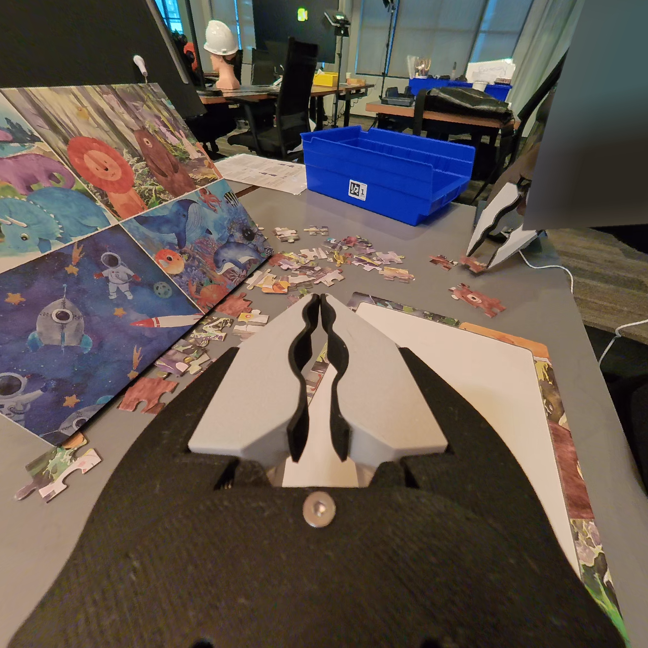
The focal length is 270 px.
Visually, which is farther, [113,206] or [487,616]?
[113,206]

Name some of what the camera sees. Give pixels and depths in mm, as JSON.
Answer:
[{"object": "propped picture sheet", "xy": [87, 245], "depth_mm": 224}, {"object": "blue bin", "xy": [382, 168], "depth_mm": 472}]

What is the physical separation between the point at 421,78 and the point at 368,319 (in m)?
2.524

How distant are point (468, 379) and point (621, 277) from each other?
8.122ft

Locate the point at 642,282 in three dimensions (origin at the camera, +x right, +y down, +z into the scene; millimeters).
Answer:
(2121, -278, 1813)

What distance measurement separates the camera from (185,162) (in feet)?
1.019

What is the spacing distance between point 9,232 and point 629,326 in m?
2.262

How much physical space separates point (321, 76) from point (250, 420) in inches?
179.20

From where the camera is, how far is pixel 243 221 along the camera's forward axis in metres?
0.359

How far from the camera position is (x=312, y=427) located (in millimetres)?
212

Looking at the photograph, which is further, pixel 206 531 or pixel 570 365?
pixel 570 365

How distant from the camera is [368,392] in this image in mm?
79

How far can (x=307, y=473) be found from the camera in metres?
0.188

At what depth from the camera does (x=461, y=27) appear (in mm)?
4717

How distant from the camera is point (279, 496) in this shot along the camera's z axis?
0.170 ft

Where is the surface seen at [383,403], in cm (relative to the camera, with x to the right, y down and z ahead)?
(1.7, 2.2, 7.6)

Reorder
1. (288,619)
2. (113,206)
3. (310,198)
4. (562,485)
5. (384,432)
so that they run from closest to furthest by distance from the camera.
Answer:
(288,619) → (384,432) → (562,485) → (113,206) → (310,198)

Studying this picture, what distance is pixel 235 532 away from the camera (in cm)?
4.7
